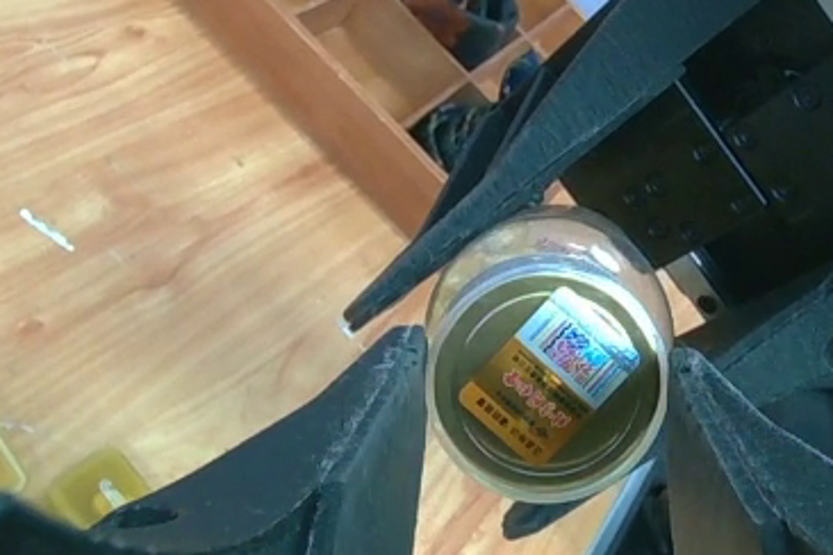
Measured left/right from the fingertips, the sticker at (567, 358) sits 0.3 cm to the right.
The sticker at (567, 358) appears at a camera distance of 14.1 cm.
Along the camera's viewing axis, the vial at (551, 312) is 14.1 cm out.
